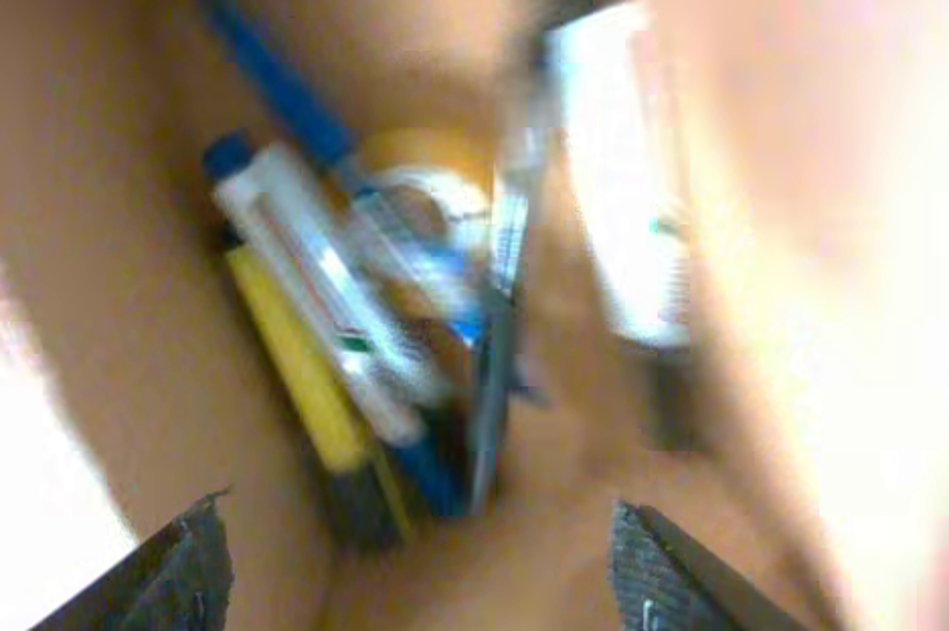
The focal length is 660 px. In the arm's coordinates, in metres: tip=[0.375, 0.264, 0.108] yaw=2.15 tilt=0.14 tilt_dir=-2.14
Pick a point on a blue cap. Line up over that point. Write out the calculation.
Blue cap: pixel (227, 154)
Going straight down, the gripper lands at: (446, 321)
Gap right in the image ≈ -0.054 m
Gap up in the image ≈ 0.046 m
Image right, in the arm's axes = (cos(yaw), sin(yaw)) = (cos(2.15), sin(2.15)) = (-0.547, 0.837)
Image up, in the arm's axes = (-sin(yaw), cos(yaw)) = (-0.837, -0.547)
Move = gap right · image right + gap up · image up = -0.054 · (-0.547, 0.837) + 0.046 · (-0.837, -0.547) = (-0.009, -0.070) m
Goal = tip + move = (0.375, 0.264) + (-0.009, -0.070) = (0.366, 0.194) m
Length of the move = √((-0.009)² + (-0.070)²) = 0.071 m
Lined up before the move (within 0.02 m)? 0.071 ≥ 0.02, so no
